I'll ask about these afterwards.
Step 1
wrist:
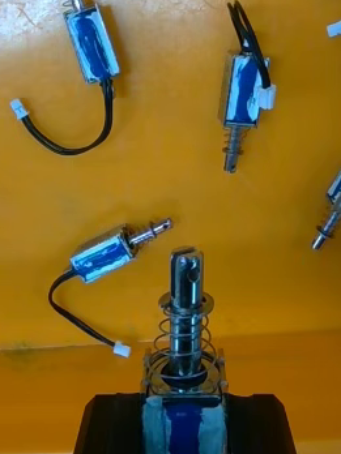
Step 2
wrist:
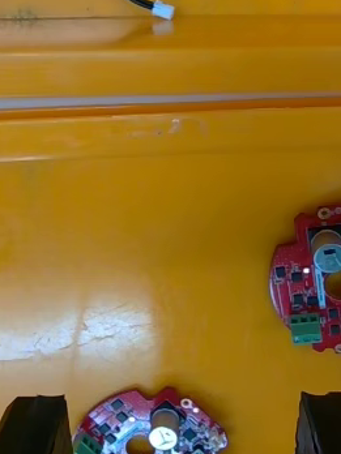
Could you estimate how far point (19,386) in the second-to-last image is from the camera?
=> Roughly 27.2cm from the viewpoint.
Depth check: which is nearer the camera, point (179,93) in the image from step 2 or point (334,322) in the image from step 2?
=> Looks like point (179,93) in the image from step 2.
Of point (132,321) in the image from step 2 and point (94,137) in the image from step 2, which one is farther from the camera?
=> That's point (132,321) in the image from step 2.
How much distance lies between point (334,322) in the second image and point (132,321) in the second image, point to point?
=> Approximately 10.8cm.
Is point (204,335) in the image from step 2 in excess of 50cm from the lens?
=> no
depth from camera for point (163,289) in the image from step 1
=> That's 26.9cm.
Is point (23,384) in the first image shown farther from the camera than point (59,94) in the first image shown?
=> yes
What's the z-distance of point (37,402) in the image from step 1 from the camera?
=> Its depth is about 26.1cm.
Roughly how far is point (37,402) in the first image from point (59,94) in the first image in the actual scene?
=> 14.8cm
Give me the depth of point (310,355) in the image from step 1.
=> Looks like 26.1cm.
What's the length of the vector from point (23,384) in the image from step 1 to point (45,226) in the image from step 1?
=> approx 8.2cm
